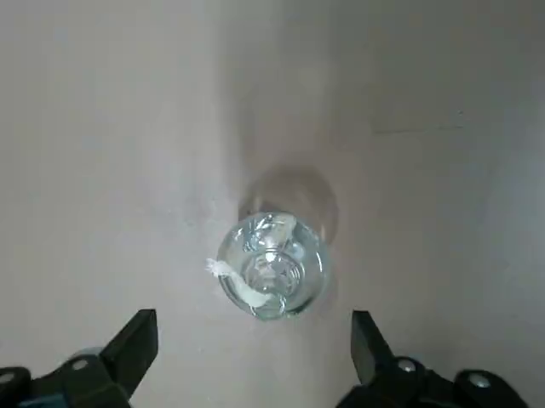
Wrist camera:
The gripper's remaining advance to be level with the alcohol lamp at 272,268 is 52 mm.
The end effector points straight at the alcohol lamp at 272,268 after shifting 7 mm to the right and 7 mm up.
The left/right gap between the gripper fingers and the white wick at 247,293 measures 7 mm to the left.
The approach-axis offset between the TCP and the white wick at 247,293 is 28 mm.
